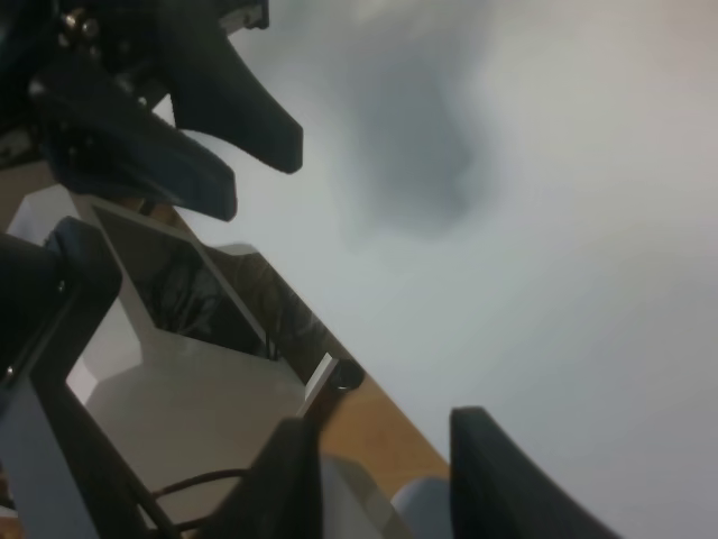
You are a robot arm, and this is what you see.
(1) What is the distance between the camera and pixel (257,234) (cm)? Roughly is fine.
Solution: 41 centimetres
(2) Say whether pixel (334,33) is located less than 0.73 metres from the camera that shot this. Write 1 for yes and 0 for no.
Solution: 1
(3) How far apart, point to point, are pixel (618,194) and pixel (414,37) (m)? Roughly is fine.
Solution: 0.16 metres
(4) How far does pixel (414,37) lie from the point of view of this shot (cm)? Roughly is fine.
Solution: 36 centimetres
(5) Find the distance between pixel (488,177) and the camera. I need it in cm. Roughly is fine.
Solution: 29 centimetres
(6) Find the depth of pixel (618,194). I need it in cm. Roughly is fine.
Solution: 25 centimetres
